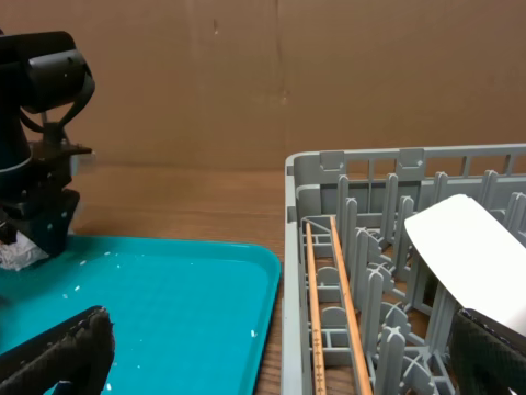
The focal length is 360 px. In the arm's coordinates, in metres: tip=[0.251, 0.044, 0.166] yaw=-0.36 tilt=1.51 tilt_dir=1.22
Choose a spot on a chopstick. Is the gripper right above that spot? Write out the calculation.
Chopstick: pixel (357, 354)
Going straight down, the gripper lands: below the picture
Offset right in the picture ≈ 0.046 m
Offset up in the picture ≈ 0.101 m
Picture right, in the arm's axes = (cos(yaw), sin(yaw)) = (cos(-0.36), sin(-0.36)) = (0.936, -0.352)
Picture up, in the arm's axes = (-sin(yaw), cos(yaw)) = (0.352, 0.936)
Move = offset right × picture right + offset up × picture up = 0.046 × (0.936, -0.352) + 0.101 × (0.352, 0.936) = (0.079, 0.078) m
Target = tip + move = (0.251, 0.044) + (0.079, 0.078) = (0.330, 0.122) m
Distance to move = √(0.079² + 0.078²) = 0.111 m
Lined up (within 0.02 m)? 0.111 ≥ 0.02, so no
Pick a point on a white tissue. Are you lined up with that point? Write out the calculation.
White tissue: pixel (19, 254)
Going straight down, the gripper lands: below the picture
Offset right in the picture ≈ -0.299 m
Offset up in the picture ≈ 0.244 m
Picture right, in the arm's axes = (cos(yaw), sin(yaw)) = (cos(-0.36), sin(-0.36)) = (0.936, -0.352)
Picture up, in the arm's axes = (-sin(yaw), cos(yaw)) = (0.352, 0.936)
Move = offset right × picture right + offset up × picture up = -0.299 × (0.936, -0.352) + 0.244 × (0.352, 0.936) = (-0.194, 0.334) m
Target = tip + move = (0.251, 0.044) + (-0.194, 0.334) = (0.057, 0.378) m
Distance to move = √((-0.194)² + 0.334²) = 0.386 m
Lined up (within 0.02 m)? 0.386 ≥ 0.02, so no
